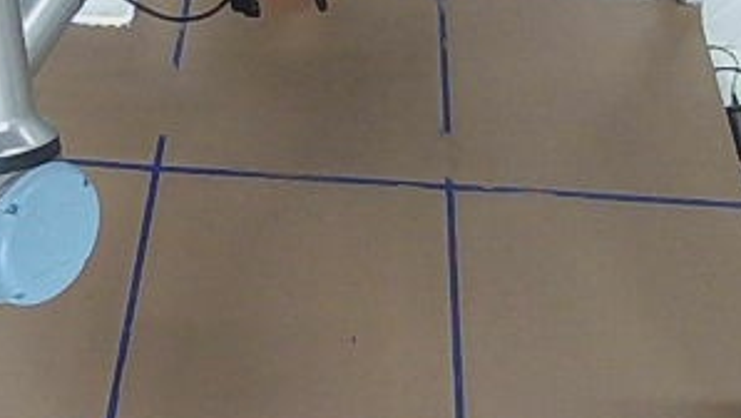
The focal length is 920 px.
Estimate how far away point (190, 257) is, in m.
1.173
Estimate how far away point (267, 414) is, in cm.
105.3
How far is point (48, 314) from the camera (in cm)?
112.4
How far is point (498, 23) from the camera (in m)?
1.415
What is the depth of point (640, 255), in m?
1.178
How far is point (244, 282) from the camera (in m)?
1.148
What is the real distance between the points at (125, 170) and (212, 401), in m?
0.360
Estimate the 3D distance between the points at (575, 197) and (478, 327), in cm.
24.8
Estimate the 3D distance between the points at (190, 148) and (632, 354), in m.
0.628
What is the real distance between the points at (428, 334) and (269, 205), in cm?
27.2
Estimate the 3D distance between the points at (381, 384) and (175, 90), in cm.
53.4
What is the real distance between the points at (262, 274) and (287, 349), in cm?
10.7
